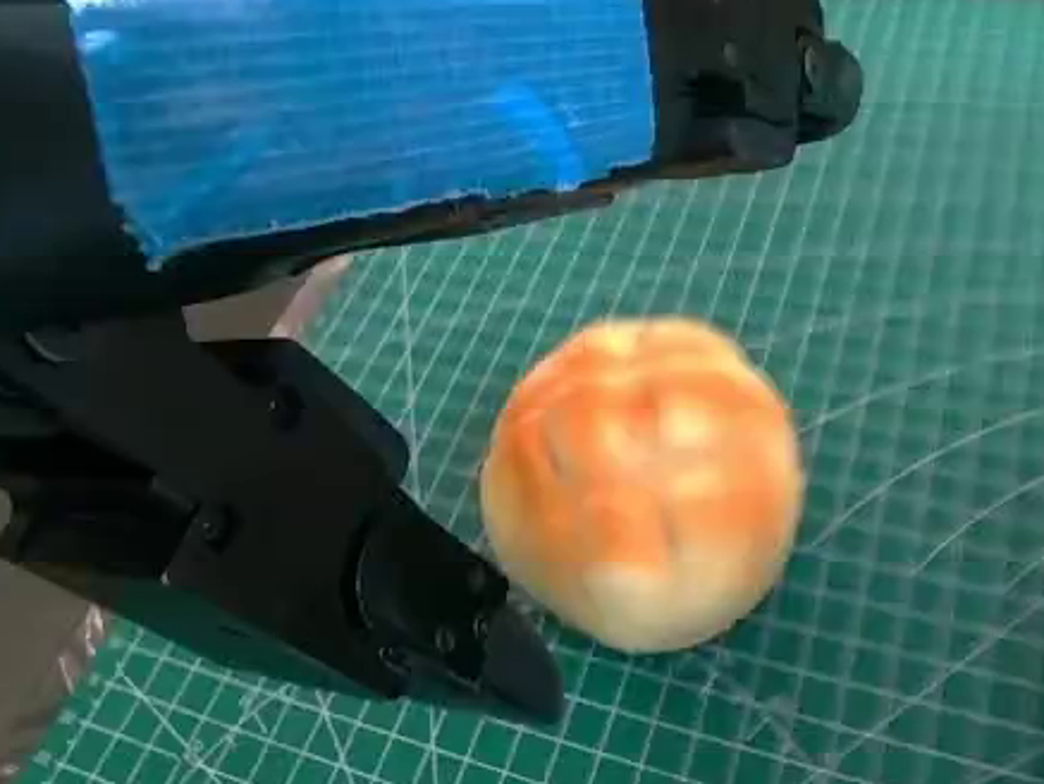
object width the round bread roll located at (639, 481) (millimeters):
76
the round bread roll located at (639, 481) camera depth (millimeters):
193
